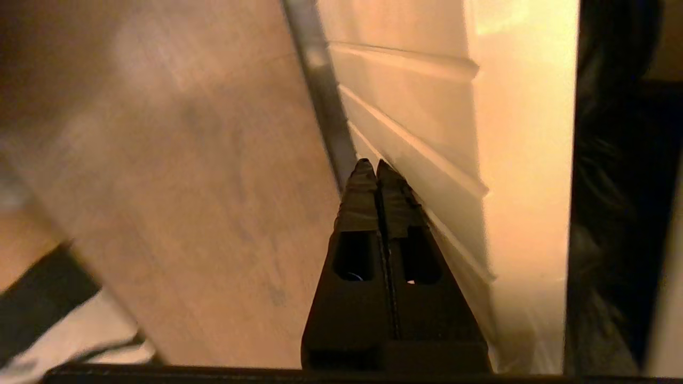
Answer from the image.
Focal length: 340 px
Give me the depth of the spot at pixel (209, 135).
Approximately 452 millimeters.
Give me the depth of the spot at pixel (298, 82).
Approximately 450 millimeters.
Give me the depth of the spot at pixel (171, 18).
Approximately 401 millimeters.
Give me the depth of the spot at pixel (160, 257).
Approximately 505 millimeters.
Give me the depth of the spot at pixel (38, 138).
Approximately 412 millimeters.
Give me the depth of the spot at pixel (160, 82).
Approximately 418 millimeters.
